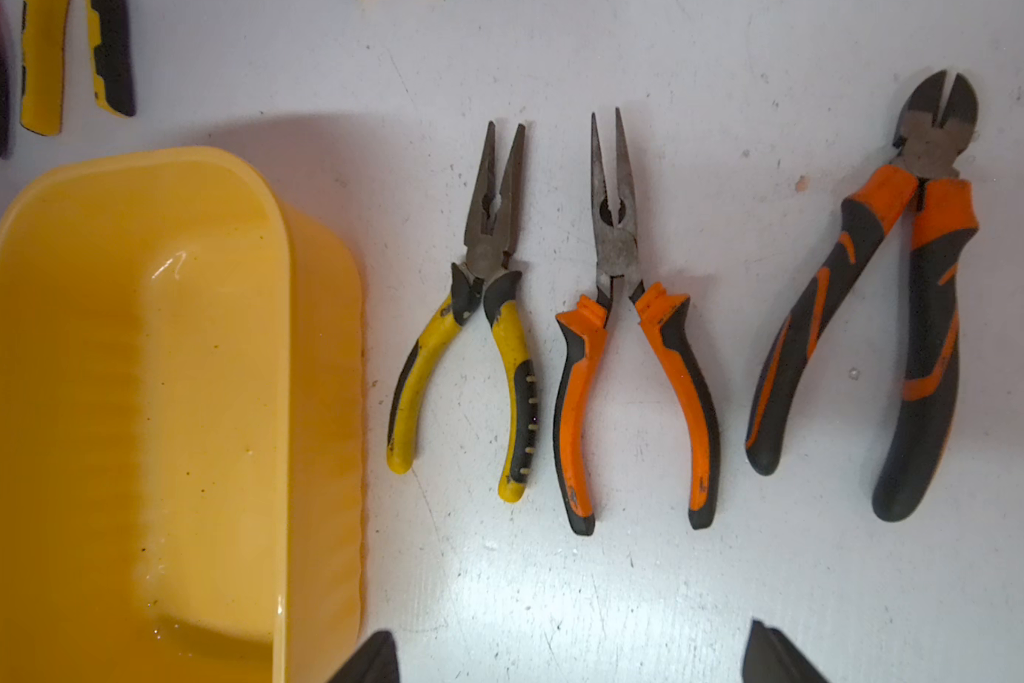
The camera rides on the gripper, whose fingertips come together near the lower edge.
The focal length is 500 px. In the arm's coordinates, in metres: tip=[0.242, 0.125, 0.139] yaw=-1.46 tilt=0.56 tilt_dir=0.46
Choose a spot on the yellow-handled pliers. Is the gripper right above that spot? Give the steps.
Yellow-handled pliers: at (482, 283)
Where the gripper would land: (650, 515)
Offset right in the image ≈ -0.078 m
Offset up in the image ≈ 0.098 m
Image right, in the arm's axes = (cos(yaw), sin(yaw)) = (cos(-1.46), sin(-1.46)) = (0.111, -0.994)
Image up, in the arm's axes = (-sin(yaw), cos(yaw)) = (0.994, 0.111)
Move = offset right × image right + offset up × image up = -0.078 × (0.111, -0.994) + 0.098 × (0.994, 0.111) = (0.089, 0.088) m
Target = tip + move = (0.242, 0.125) + (0.089, 0.088) = (0.331, 0.213) m
Distance to move = √(0.089² + 0.088²) = 0.125 m
Lined up (within 0.02 m)? 0.125 ≥ 0.02, so no
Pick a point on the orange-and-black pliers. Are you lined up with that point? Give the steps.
Orange-and-black pliers: at (917, 178)
Where the gripper would land: (650, 515)
Offset right in the image ≈ 0.104 m
Offset up in the image ≈ 0.127 m
Image right, in the arm's axes = (cos(yaw), sin(yaw)) = (cos(-1.46), sin(-1.46)) = (0.111, -0.994)
Image up, in the arm's axes = (-sin(yaw), cos(yaw)) = (0.994, 0.111)
Move = offset right × image right + offset up × image up = 0.104 × (0.111, -0.994) + 0.127 × (0.994, 0.111) = (0.138, -0.089) m
Target = tip + move = (0.242, 0.125) + (0.138, -0.089) = (0.380, 0.036) m
Distance to move = √(0.138² + (-0.089)²) = 0.164 m
Lined up (within 0.02 m)? 0.164 ≥ 0.02, so no
